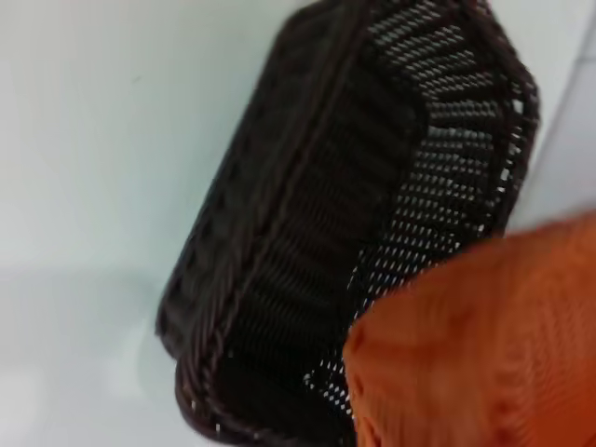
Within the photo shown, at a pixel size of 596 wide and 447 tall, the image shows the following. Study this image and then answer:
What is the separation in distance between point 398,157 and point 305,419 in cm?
21.5

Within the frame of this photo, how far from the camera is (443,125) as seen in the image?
0.447 metres

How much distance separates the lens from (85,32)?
0.298m

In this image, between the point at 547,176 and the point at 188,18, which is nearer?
the point at 188,18

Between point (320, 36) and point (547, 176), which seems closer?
point (320, 36)

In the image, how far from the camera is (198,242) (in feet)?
1.081

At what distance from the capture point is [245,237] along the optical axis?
0.852 feet

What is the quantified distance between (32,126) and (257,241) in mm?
131

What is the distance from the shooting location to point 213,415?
0.850 ft

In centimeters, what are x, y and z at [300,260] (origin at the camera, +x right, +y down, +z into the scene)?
(-0.3, 2.5, 39.4)

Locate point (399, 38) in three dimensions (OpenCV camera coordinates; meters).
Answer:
(0.067, -0.132, 0.402)

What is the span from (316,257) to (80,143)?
17.6 centimetres

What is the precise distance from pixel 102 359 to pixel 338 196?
19.2 centimetres

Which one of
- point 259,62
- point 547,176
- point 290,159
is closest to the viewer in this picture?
point 290,159

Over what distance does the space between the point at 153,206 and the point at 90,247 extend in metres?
0.042

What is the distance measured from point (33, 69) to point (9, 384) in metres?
0.162

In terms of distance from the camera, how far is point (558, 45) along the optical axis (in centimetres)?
61.0

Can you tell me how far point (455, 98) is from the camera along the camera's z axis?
1.417 ft

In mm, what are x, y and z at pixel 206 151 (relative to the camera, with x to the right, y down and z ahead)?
(-61, -46, 351)

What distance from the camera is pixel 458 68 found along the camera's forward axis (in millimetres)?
411

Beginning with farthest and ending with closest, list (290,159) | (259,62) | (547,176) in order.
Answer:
1. (547,176)
2. (259,62)
3. (290,159)

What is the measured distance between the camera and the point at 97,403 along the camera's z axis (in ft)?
1.077
